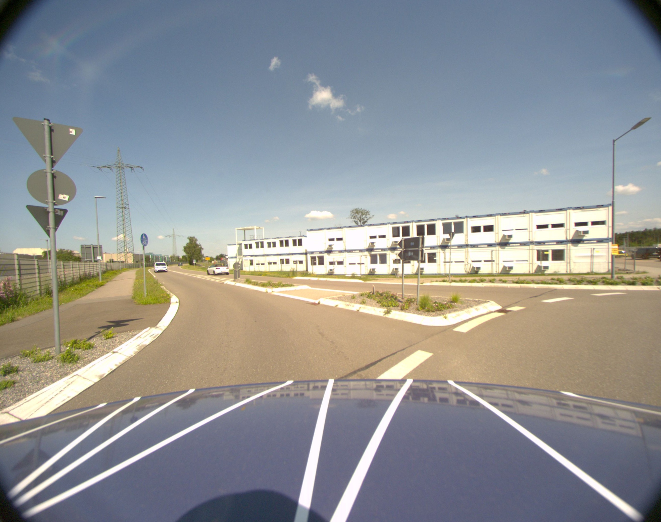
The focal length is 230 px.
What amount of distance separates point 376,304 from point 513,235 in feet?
63.1

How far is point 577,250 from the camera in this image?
19119mm

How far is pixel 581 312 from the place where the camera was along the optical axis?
6.45 m

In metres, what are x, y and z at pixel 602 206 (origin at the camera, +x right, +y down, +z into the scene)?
(21.46, -4.49, 18.39)

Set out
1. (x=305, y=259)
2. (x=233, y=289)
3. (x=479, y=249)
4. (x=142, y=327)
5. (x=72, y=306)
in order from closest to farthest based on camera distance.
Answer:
(x=142, y=327) → (x=72, y=306) → (x=233, y=289) → (x=479, y=249) → (x=305, y=259)

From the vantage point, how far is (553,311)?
261 inches

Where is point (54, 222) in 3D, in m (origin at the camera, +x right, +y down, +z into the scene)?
(-4.80, -0.72, 4.02)

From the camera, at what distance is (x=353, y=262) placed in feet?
86.6

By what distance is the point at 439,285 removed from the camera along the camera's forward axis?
13138mm

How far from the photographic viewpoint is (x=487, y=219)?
21367 millimetres

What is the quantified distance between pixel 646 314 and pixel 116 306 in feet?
57.5

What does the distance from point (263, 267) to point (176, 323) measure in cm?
3369

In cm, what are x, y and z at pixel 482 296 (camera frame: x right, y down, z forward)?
(620, 133, 955)

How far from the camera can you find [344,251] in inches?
1051

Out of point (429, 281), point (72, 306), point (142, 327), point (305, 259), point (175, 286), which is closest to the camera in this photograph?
point (142, 327)

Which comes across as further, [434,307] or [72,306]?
[72,306]

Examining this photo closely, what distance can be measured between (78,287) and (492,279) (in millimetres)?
27728

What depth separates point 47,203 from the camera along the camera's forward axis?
12.5 ft

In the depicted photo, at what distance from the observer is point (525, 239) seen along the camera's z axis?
66.7 ft

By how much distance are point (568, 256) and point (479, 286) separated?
14.2m

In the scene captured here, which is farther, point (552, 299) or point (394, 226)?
point (394, 226)

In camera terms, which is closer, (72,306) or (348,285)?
(72,306)

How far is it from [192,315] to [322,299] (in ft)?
15.7
